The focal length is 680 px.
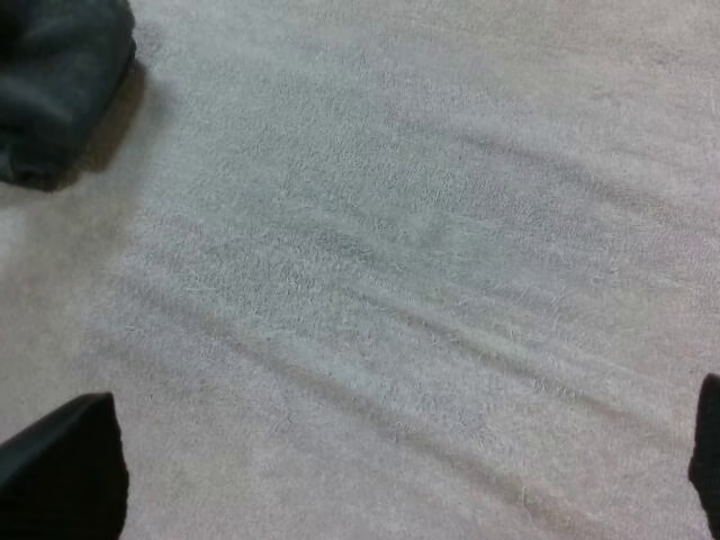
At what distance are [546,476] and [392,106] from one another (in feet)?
1.003

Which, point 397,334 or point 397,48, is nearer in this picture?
point 397,334

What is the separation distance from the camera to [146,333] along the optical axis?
516 millimetres

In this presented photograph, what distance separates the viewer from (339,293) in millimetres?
491

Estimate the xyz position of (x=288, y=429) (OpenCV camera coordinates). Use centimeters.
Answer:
(-5.3, 9.9, 45.7)

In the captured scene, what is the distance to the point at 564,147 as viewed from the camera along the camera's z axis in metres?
0.496

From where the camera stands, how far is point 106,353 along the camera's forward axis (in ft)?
1.694

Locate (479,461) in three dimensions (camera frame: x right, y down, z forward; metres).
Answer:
(0.068, 0.110, 0.418)

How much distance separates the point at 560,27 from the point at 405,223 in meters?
0.203

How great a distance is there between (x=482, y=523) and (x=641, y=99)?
1.038 ft

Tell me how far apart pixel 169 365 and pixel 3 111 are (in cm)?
25.7

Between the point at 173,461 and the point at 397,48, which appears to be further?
the point at 397,48

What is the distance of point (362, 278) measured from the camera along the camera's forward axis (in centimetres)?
49.1

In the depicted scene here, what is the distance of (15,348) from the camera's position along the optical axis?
540mm

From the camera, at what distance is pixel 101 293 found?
542mm

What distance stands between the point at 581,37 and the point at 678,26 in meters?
0.070

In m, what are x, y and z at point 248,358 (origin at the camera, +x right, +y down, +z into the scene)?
(-0.085, 0.055, 0.486)

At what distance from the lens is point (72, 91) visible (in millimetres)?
586

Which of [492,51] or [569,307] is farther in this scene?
[492,51]

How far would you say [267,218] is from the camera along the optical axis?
534 mm

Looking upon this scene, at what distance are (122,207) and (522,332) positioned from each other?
345mm
